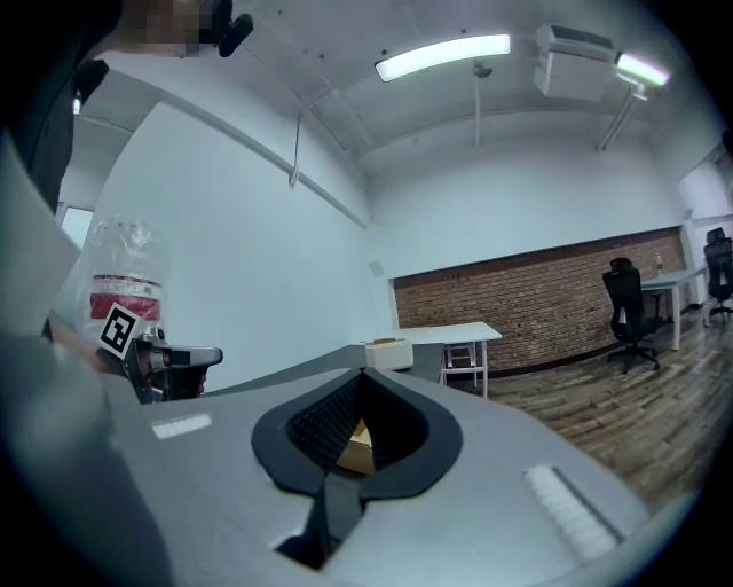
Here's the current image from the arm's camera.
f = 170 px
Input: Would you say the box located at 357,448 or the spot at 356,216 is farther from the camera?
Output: the spot at 356,216
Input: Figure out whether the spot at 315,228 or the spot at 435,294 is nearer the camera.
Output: the spot at 315,228
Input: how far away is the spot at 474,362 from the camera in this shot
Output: 111 centimeters
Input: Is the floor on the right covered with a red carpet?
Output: No, it has a wood-look floor.
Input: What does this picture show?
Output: A fisheye view over a black gripper in a bright room with white walls, a strip of brick, tables, black office chairs, a plastic-wrapped item and a black-and-white square marker on the left.
